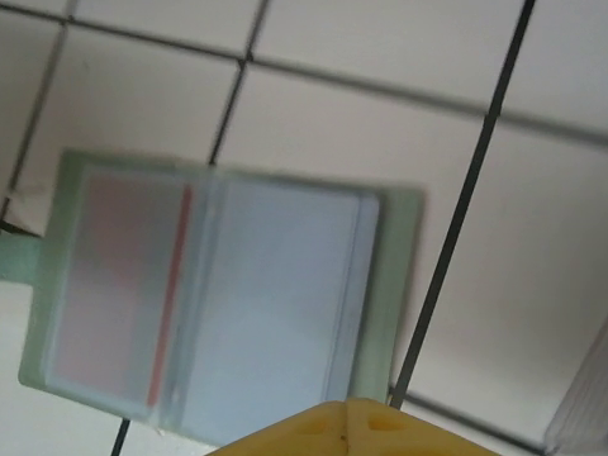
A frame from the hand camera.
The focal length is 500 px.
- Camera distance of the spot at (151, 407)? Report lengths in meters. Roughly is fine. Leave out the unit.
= 0.20
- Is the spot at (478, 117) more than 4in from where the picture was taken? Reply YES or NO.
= YES
